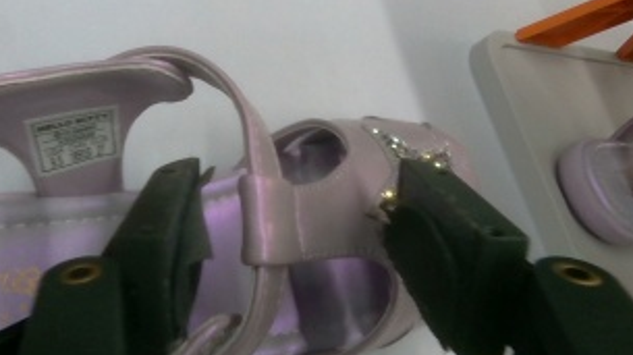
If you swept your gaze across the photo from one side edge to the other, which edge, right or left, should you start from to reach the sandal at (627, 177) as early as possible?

right

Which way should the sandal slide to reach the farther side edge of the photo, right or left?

left

